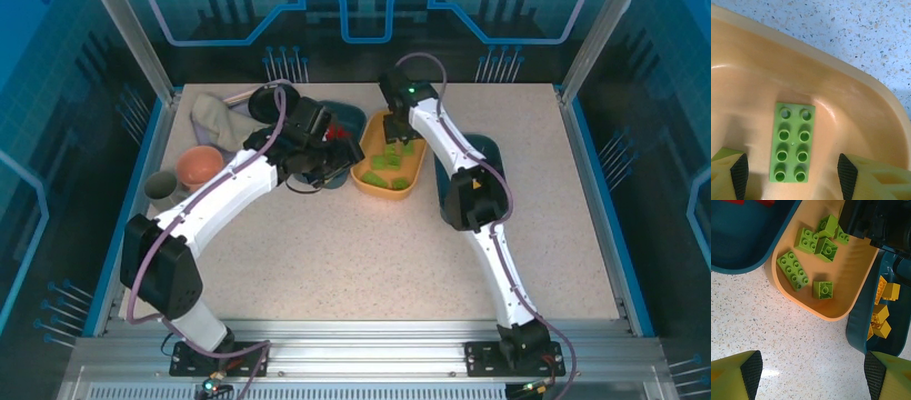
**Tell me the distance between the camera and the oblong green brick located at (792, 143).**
Approx. 13.4 centimetres.

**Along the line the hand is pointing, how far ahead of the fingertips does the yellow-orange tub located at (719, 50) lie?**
Approx. 4.4 centimetres.

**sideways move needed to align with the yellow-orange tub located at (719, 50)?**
4.9 centimetres to the left.

